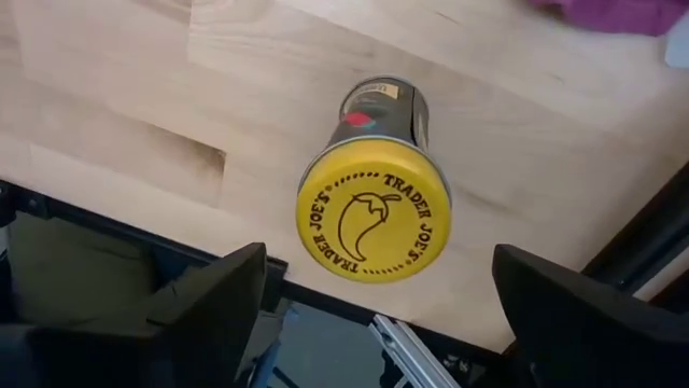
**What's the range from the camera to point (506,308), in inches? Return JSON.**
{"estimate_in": 3.8}

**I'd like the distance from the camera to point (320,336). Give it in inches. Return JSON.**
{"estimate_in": 12.0}

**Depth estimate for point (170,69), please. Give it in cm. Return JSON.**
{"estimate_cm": 20.4}

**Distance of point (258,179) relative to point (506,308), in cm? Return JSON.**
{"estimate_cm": 17.7}

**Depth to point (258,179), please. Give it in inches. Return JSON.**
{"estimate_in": 9.2}

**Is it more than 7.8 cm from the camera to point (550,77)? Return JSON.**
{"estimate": true}

